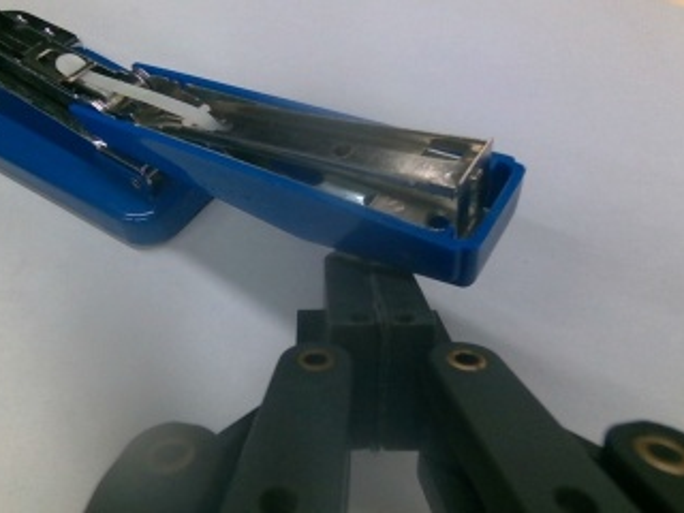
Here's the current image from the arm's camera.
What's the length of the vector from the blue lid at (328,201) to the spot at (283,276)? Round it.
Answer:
about 5cm
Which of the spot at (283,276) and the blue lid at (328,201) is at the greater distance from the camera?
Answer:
the spot at (283,276)
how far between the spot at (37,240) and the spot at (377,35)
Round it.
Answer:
about 15cm
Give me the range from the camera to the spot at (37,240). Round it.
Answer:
about 13cm
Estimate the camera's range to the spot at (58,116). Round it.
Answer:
about 13cm
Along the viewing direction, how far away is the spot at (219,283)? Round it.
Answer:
about 13cm
